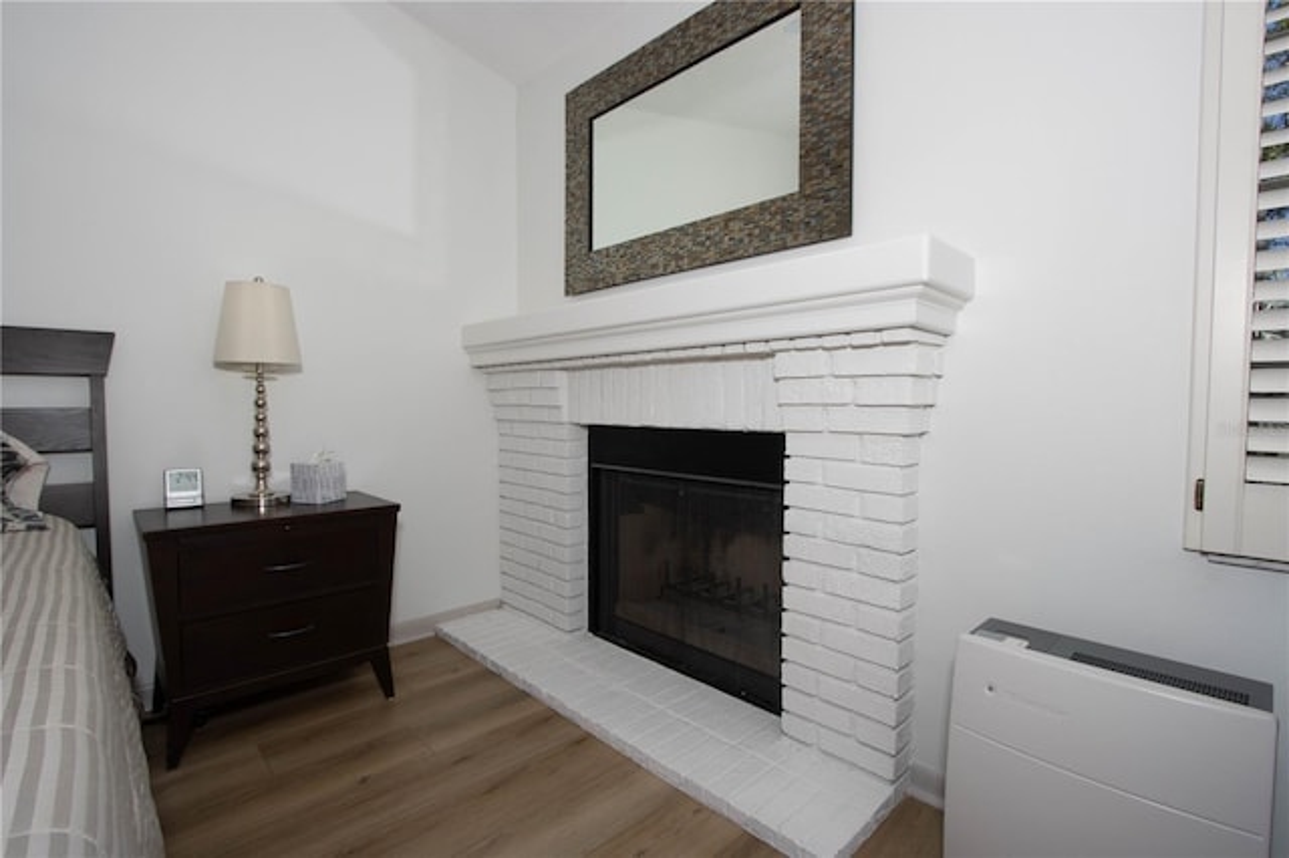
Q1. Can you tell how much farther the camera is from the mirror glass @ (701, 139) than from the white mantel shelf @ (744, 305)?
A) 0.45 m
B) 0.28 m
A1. A

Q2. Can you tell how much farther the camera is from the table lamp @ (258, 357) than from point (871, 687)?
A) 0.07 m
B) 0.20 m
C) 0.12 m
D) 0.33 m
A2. D

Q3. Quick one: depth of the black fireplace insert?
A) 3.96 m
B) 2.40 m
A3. B

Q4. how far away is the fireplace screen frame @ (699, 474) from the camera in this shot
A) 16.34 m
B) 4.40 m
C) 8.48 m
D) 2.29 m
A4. D

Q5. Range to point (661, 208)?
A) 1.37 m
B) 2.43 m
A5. B

